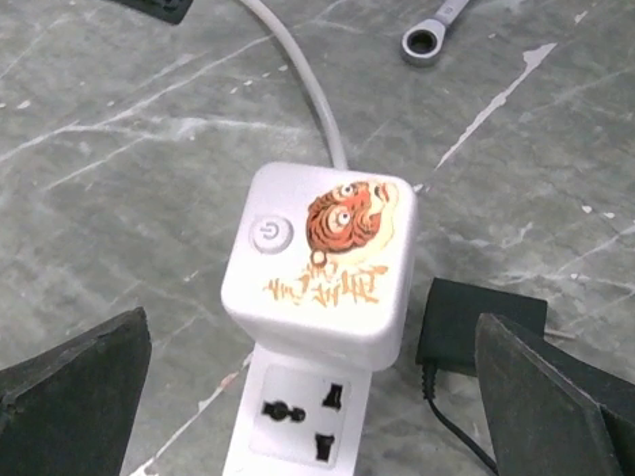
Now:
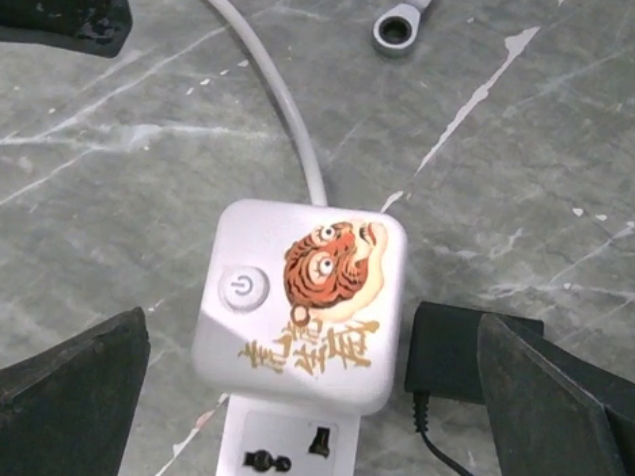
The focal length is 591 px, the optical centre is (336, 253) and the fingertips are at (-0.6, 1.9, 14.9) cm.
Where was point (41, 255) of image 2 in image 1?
[92, 227]
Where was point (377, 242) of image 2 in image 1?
[390, 199]
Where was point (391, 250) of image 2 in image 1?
[402, 206]
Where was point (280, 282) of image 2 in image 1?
[302, 230]
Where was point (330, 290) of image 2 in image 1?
[346, 238]
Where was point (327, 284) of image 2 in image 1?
[344, 232]
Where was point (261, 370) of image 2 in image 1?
[281, 303]
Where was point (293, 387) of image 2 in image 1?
[310, 324]
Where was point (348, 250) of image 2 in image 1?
[363, 205]
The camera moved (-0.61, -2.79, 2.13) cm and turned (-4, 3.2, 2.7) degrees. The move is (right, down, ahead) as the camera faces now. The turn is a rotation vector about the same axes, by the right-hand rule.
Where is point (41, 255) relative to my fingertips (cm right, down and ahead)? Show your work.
Same point in image 1: (92, 227)
Lens distortion: small
Without the rotation = (92, 227) rotated by (4, -3.2, -2.7) degrees = (49, 197)
Disparity in y = 197 − 255 = -58 px
Pixels from centre = 197 − 253 = -56 px
Depth = (focal length × move down − pixels from centre × move ahead) ÷ disparity = (591 × (-2.79) − (-56) × 2.13) ÷ (-58) = (-1648.89 − (-119.28)) ÷ (-58) = -1529.61 ÷ (-58) = 26.4 cm
Right of the camera = (x − centre x) × depth ÷ focal length = (41 − 336) × 26.4 ÷ 591 = -13.2 cm
Down from the camera = (y − centre y) × depth ÷ focal length = (255 − 253) × 26.4 ÷ 591 = 0.1 cm
Offset = (right, down, depth) − fingertips = (-13.2, 0.1, 26.4) − (-0.6, 1.9, 14.9) = (-12.6, -1.8, 11.5) cm
Between the fingers? no
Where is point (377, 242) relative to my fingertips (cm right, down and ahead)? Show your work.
Same point in image 1: (390, 199)
Lens distortion: small
Without the rotation = (390, 199) rotated by (4, -3.2, -2.7) degrees = (354, 156)
Disparity in y = 156 − 242 = -86 px
Pixels from centre = 156 − 253 = -97 px
Depth = (focal length × move down − pixels from centre × move ahead) ÷ disparity = (591 × (-2.79) − (-97) × 2.13) ÷ (-86) = (-1648.89 − (-206.61)) ÷ (-86) = -1442.28 ÷ (-86) = 16.8 cm
Right of the camera = (x − centre x) × depth ÷ focal length = (377 − 336) × 16.8 ÷ 591 = 1.2 cm
Down from the camera = (y − centre y) × depth ÷ focal length = (242 − 253) × 16.8 ÷ 591 = -0.3 cm
Offset = (right, down, depth) − fingertips = (1.2, -0.3, 16.8) − (-0.6, 1.9, 14.9) = (1.8, -2.2, 1.9) cm
Between the fingers? no
